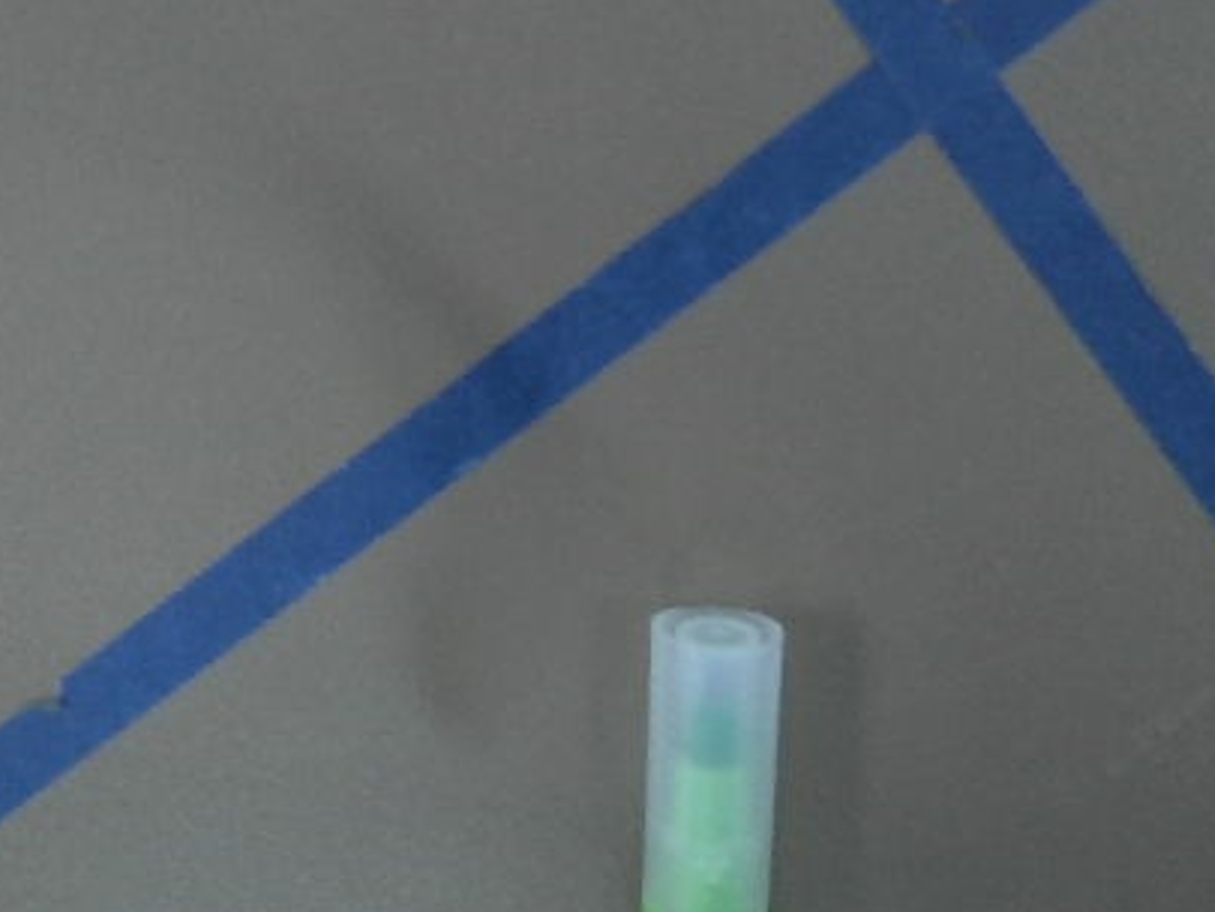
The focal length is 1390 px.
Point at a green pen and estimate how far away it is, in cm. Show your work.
Location: (715, 655)
Endpoints: (647, 826), (770, 830)
Apparent span = sqrt((770 - 647)^2 + (830 - 826)^2) = 123 px
Actual span ≈ 1.5 cm
Depth = focal length * actual span / apparent span = 1390 * 1.5 / 123 = 17.0 cm
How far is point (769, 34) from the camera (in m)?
0.161
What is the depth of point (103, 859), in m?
0.182
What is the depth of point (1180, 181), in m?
0.162
